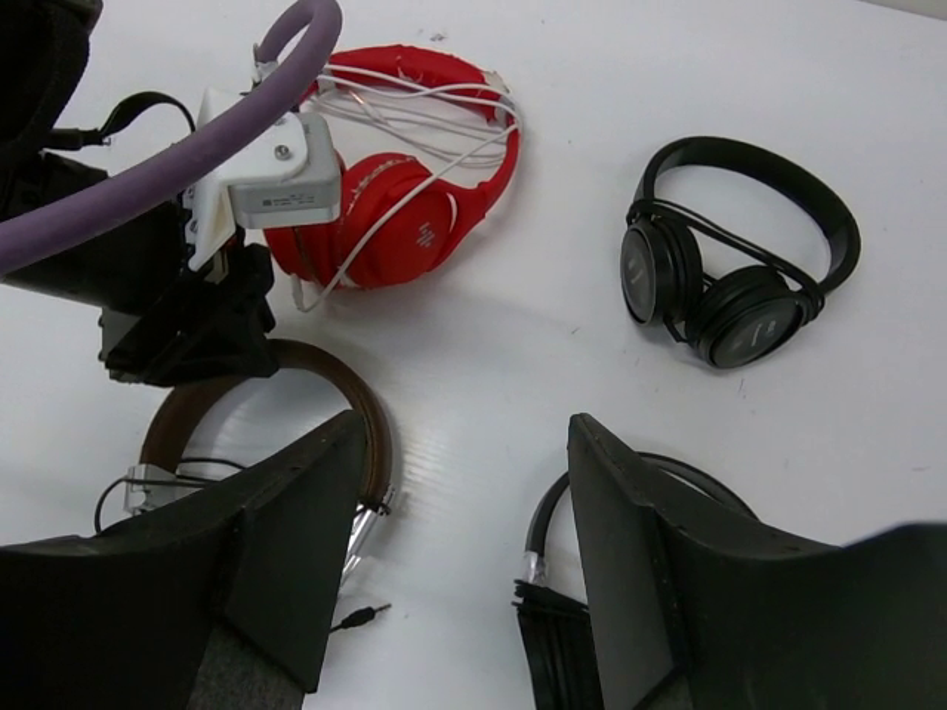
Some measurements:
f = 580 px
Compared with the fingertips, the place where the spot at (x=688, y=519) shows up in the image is lower.
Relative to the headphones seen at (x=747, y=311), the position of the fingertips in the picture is lower.
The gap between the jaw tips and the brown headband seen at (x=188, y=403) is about 11 in.
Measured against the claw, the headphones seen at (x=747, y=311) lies right.
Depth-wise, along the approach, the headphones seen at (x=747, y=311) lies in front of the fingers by 6 in.
